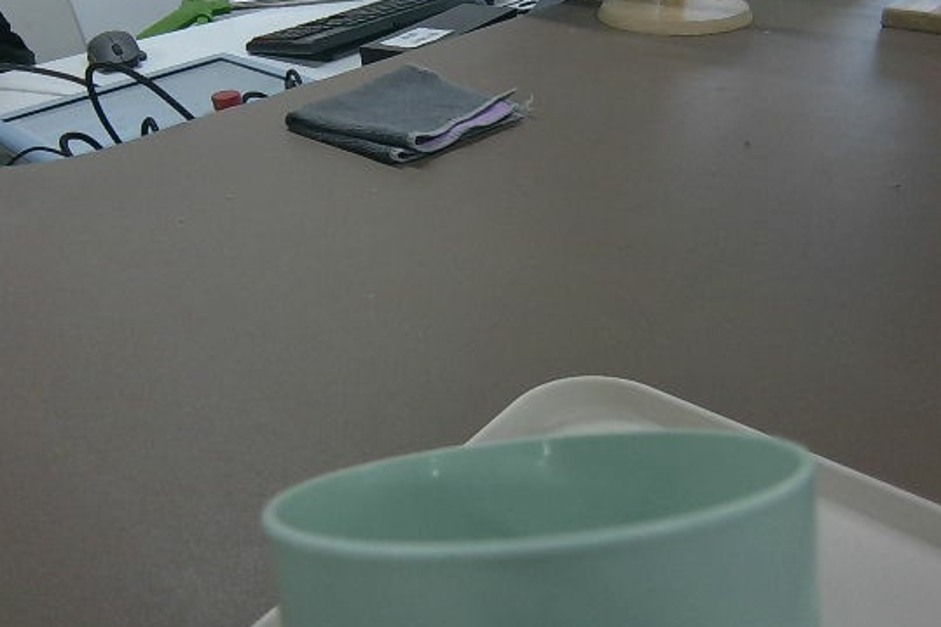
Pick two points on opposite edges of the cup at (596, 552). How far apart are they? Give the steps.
Real size ~ 12.1 cm
Endpoints: (273, 552), (814, 552)
Size in pixels = 814 - 273 = 541 px
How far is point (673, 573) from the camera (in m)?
0.151
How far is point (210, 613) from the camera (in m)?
0.226
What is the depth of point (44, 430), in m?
0.298
